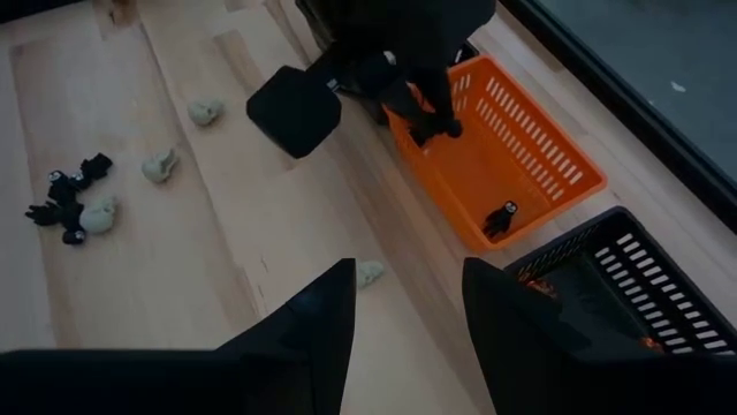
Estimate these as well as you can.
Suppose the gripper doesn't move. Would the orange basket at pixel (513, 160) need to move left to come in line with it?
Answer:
yes
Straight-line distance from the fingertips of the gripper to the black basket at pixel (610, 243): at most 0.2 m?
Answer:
no
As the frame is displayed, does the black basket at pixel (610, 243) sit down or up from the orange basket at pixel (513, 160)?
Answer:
down
